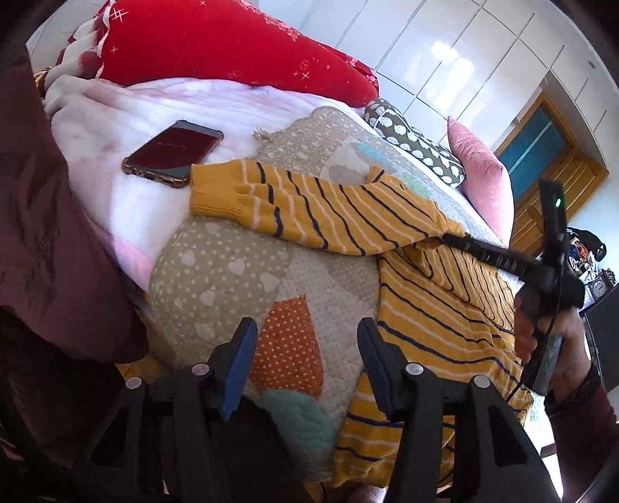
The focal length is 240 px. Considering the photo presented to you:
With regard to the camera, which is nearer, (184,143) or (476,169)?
(184,143)

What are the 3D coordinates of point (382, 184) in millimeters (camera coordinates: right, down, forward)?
(112, -114, 329)

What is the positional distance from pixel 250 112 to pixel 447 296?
1.369 ft

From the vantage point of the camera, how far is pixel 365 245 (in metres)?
0.24

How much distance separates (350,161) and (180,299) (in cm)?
35.3

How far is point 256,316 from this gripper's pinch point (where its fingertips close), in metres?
0.05

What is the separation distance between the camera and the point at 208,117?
11.25 inches

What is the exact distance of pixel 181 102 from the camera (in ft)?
0.90

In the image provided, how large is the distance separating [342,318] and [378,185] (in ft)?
0.72

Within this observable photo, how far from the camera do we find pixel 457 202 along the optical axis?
61.9 centimetres

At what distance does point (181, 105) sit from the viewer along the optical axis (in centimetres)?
27.2

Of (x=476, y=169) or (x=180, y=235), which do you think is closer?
(x=180, y=235)

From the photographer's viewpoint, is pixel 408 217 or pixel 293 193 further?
pixel 408 217

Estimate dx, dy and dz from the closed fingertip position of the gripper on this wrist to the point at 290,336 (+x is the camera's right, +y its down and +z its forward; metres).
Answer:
(-0.012, 0.020, 0.035)

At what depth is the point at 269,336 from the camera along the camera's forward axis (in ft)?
0.53

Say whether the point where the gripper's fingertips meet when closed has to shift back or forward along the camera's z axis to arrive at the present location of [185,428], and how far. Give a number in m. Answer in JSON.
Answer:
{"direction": "back", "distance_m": 0.083}

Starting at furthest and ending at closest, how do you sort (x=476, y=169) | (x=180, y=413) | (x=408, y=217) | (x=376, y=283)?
(x=476, y=169) → (x=408, y=217) → (x=376, y=283) → (x=180, y=413)

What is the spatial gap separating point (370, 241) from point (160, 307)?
0.682 ft

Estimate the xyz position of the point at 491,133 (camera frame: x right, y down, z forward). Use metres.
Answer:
(1.696, -1.180, 1.461)

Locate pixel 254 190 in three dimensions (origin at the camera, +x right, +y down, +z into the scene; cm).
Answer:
(-4.8, -6.4, 20.5)

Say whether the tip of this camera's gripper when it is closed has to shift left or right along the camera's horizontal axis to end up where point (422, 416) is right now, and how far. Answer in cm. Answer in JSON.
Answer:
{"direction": "right", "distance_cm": 3.2}

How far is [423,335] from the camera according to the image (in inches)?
7.98

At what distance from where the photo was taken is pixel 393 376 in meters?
0.07

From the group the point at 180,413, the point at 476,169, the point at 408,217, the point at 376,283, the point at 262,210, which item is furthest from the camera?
the point at 476,169

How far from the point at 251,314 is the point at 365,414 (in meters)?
0.12

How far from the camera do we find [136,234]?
15.4 centimetres

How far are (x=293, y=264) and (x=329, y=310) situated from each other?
4.8cm
